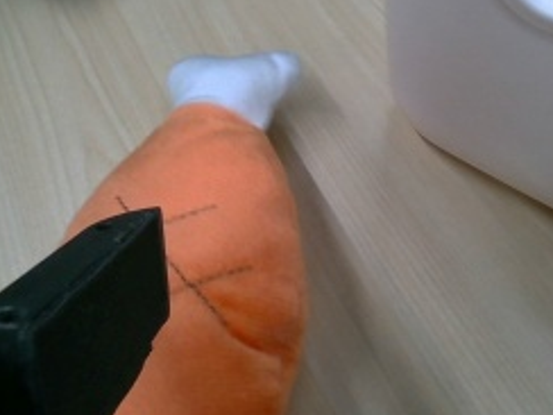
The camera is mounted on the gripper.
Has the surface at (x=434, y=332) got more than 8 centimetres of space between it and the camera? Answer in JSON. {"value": true}
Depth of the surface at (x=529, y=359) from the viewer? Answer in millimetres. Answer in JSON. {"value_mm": 146}
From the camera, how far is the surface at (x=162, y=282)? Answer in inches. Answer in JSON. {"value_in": 3.5}
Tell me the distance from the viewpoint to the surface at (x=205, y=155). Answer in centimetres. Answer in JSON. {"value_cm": 14.8}
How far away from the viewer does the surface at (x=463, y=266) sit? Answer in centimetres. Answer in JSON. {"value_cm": 16.2}
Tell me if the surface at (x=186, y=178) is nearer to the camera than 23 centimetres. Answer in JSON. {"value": true}
